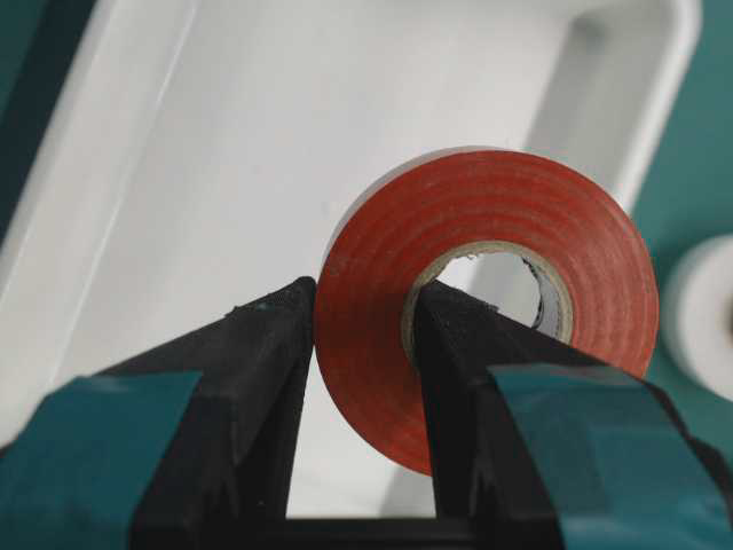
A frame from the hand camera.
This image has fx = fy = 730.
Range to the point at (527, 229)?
14.7 centimeters

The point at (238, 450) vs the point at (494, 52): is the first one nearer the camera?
yes

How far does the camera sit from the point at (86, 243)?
31.7 centimeters

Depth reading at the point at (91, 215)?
31.5 centimeters

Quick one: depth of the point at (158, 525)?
6.9 centimeters

